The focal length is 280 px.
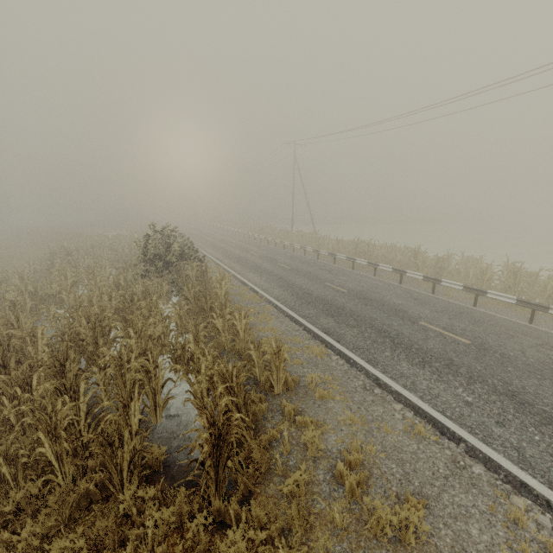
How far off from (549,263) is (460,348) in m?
24.4

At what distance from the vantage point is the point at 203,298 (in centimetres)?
1038

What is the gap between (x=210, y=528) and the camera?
405 cm

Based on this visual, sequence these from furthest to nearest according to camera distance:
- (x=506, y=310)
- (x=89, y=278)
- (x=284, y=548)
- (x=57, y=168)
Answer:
(x=57, y=168)
(x=89, y=278)
(x=506, y=310)
(x=284, y=548)

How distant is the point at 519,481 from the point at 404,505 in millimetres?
2110

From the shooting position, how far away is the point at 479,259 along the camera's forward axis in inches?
681

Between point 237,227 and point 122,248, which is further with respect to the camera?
point 237,227

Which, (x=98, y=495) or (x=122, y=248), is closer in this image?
(x=98, y=495)

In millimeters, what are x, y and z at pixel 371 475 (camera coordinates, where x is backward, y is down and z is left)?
(-4785, 3447, -1637)

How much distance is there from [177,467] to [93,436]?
1.85 meters

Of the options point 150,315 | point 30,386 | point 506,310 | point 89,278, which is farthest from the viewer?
point 89,278

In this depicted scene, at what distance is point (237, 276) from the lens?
17.5 meters

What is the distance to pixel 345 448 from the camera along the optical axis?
210 inches

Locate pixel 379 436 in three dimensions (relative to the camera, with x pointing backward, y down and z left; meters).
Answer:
(-5.58, 3.23, -2.08)

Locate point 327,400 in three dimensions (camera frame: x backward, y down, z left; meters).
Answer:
(-6.62, 2.97, -1.21)

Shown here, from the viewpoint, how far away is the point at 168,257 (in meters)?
13.7

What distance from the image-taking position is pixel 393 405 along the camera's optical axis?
6.40 m

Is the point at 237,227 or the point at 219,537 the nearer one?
the point at 219,537

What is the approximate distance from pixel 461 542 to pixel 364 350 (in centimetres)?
485

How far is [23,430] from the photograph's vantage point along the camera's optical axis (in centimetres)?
530

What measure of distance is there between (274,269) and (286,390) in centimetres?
1216
